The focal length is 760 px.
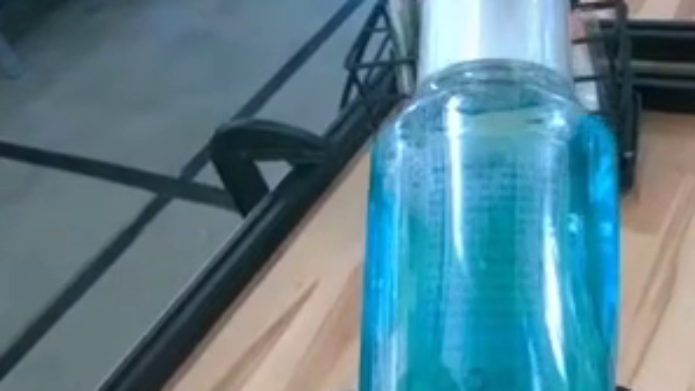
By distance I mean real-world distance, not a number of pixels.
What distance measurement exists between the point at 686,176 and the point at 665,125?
5.2 cm

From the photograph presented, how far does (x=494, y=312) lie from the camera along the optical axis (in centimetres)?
9.1

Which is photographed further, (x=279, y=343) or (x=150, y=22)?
(x=150, y=22)

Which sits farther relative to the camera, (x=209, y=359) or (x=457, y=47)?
(x=209, y=359)

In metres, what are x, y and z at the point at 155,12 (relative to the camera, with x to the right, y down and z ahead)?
(-0.770, -0.731, 3.257)

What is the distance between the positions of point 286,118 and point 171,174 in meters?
0.373

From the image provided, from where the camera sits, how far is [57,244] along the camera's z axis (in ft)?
7.209

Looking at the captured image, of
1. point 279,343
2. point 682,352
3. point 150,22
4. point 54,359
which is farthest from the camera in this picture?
point 150,22

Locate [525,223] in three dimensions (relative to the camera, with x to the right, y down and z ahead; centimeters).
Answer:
(2.2, 0.4, 9.4)

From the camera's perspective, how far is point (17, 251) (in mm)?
2234

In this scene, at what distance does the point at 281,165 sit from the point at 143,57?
2545mm

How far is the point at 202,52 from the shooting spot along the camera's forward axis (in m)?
2.855

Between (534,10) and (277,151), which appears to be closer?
(534,10)

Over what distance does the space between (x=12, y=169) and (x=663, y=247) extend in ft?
8.463

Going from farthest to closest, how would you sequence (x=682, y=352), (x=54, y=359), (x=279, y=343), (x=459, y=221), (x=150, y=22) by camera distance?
(x=150, y=22) → (x=54, y=359) → (x=279, y=343) → (x=682, y=352) → (x=459, y=221)

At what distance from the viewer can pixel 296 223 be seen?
51.3 cm

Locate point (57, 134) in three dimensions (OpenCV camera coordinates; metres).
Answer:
(-0.986, -0.199, 2.723)

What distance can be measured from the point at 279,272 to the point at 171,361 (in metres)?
0.085

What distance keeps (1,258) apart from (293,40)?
1.162m

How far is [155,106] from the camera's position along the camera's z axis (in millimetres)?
2648

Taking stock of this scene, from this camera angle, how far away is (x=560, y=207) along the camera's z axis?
0.315 feet

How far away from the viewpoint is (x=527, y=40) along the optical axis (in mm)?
104

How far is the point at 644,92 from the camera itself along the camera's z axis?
479mm
